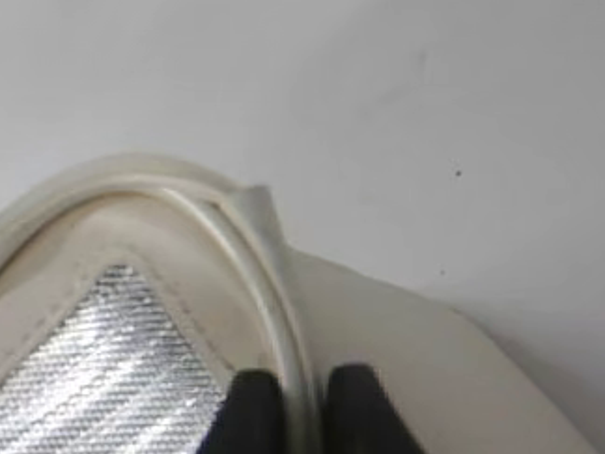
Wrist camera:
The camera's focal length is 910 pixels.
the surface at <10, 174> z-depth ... 14.4 inches
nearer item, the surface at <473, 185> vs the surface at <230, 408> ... The surface at <230, 408>
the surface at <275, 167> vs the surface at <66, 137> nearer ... The surface at <275, 167>
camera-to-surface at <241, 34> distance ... 12.9 inches
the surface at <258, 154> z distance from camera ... 12.2 inches
